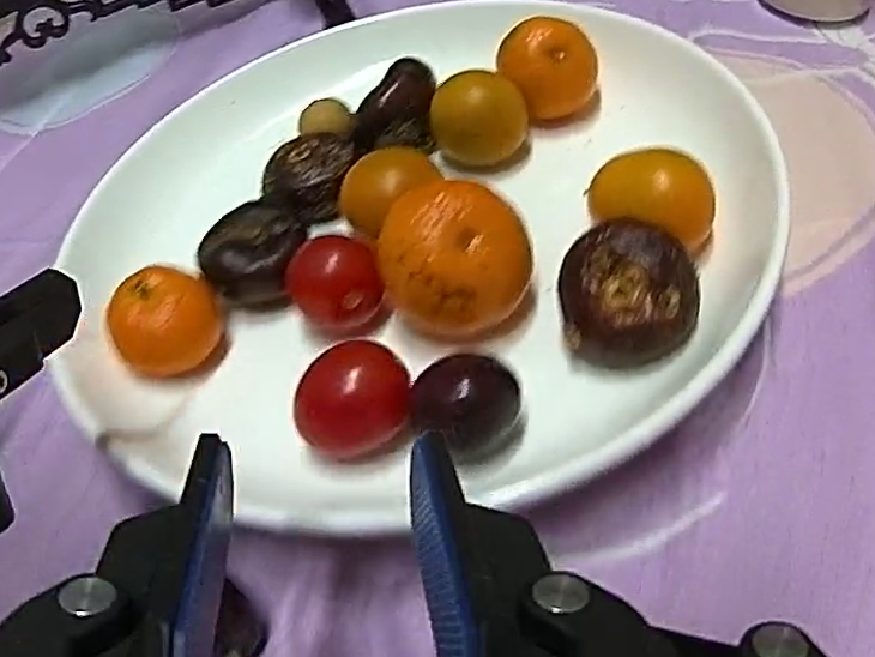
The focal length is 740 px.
Prompt: In the image, should the mandarin move up or down to reach the small dark fruit at pixel (245, 627)?
Response: down

Prompt: Is the white plate at pixel (146, 208) positioned on the right or on the left of the red tomato at pixel (352, 399), as seen in the image?
Response: left

Prompt: right or left: where does the mandarin have to go to get to the small dark plum?
Response: right

Prompt: If the robot picked up the small dark fruit at pixel (245, 627) and carried it to the white plate at pixel (146, 208), would that object end up farther from the camera or closer to it than where it started?
Response: farther

Prompt: Is the red tomato at pixel (352, 399) too wide for the jaws at an opening of 0.044 m?
Response: no

Prompt: What horizontal direction, left or right, takes the dark passion fruit at pixel (251, 249) to the small dark plum in this picture?
Response: right

Prompt: the move from the small dark plum at pixel (466, 405) to the small dark fruit at pixel (245, 627) in camera left/right, up/down, forward/back?
Response: left by 0.054 m, down by 0.054 m, back by 0.010 m

